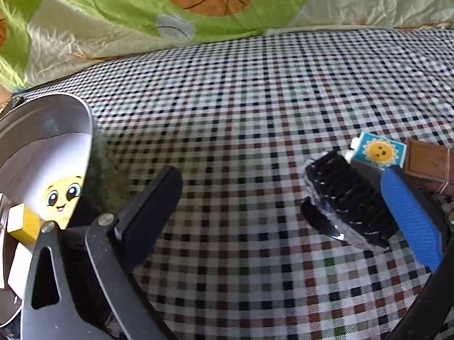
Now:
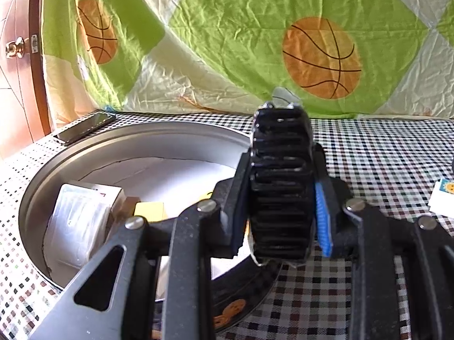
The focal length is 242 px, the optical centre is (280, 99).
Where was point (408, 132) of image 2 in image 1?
[333, 48]
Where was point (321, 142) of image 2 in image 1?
[208, 76]
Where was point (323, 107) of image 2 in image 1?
[220, 26]
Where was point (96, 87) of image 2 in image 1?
[2, 74]
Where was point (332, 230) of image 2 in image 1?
on the gripper
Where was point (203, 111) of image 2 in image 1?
[96, 62]
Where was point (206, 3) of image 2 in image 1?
out of view
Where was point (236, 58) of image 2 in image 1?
out of view
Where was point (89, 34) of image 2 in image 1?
out of view
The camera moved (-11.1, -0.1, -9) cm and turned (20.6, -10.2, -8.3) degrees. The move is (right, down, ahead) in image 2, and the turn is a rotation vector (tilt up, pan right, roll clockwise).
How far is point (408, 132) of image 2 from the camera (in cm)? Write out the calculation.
Same point in image 1: (333, 48)
Lens distortion: too large to triangulate
Estimated depth ≈ 43.4 cm
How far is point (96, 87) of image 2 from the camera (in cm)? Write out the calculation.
Same point in image 1: (2, 74)
Lens distortion: too large to triangulate
Estimated depth ≈ 46.3 cm
